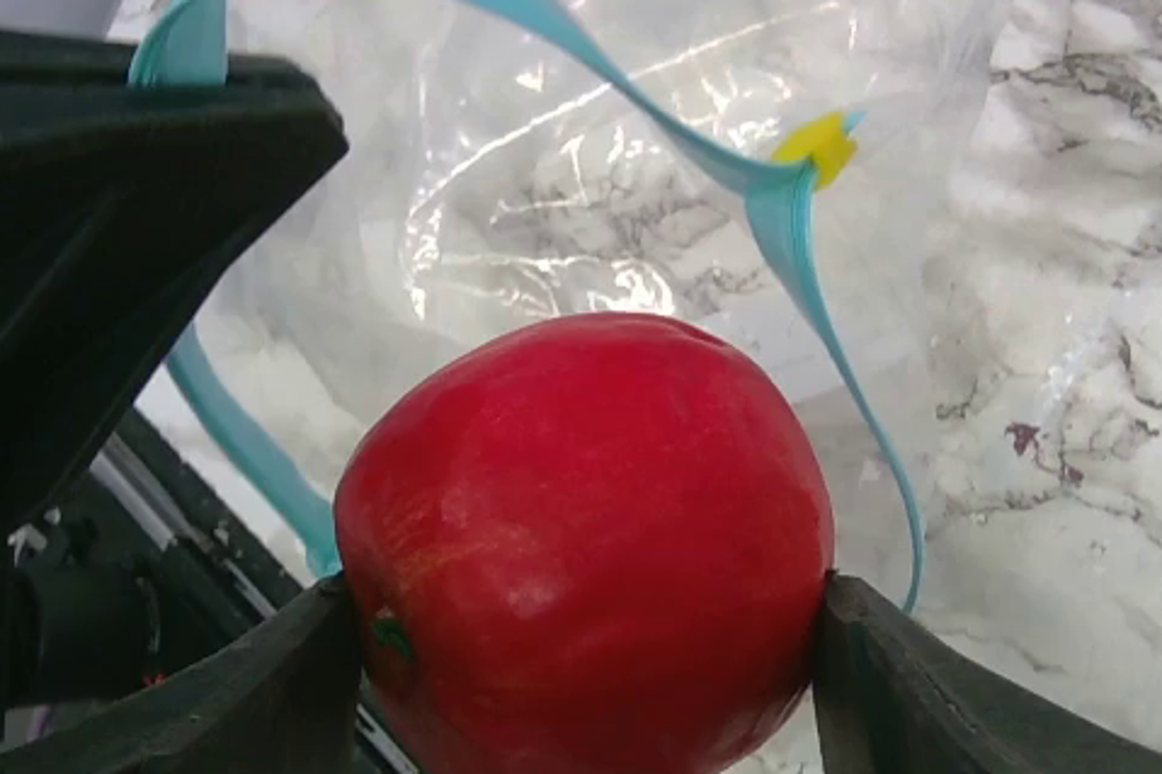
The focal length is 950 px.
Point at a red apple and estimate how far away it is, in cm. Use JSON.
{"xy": [583, 556], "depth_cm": 11.5}
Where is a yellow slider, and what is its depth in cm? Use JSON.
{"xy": [826, 139], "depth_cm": 15.4}
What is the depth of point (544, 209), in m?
0.36
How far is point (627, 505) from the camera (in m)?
0.12
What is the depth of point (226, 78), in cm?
13.4
